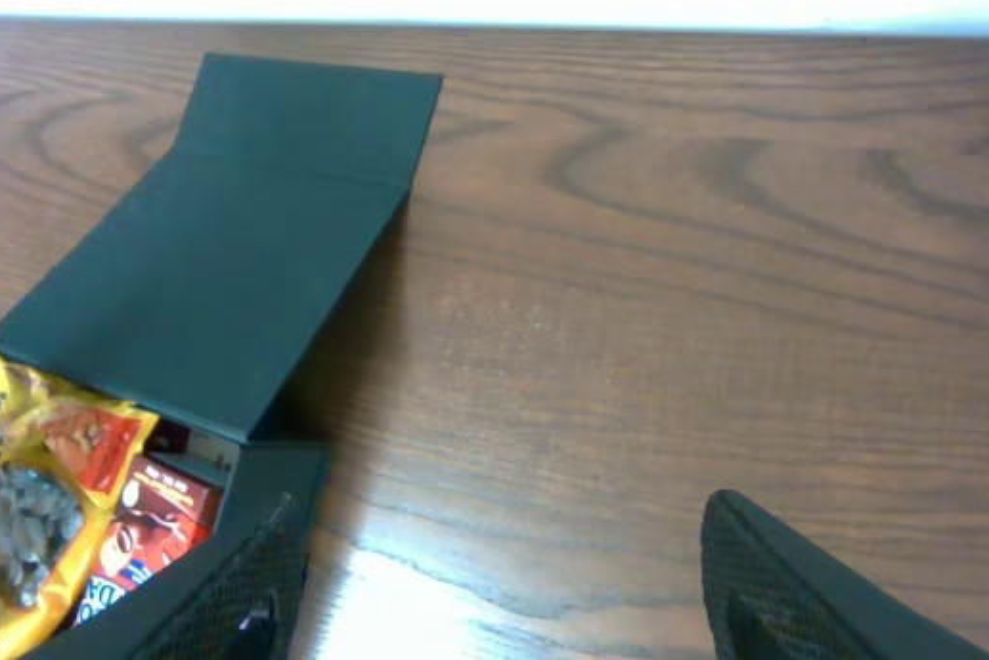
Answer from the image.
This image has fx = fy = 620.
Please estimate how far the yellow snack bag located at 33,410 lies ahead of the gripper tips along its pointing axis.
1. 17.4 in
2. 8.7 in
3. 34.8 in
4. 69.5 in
2. 8.7 in
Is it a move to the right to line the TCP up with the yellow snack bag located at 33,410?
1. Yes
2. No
2. No
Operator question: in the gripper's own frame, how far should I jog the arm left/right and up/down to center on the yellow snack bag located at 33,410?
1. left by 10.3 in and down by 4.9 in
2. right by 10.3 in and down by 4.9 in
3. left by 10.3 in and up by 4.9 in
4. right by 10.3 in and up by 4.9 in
1. left by 10.3 in and down by 4.9 in
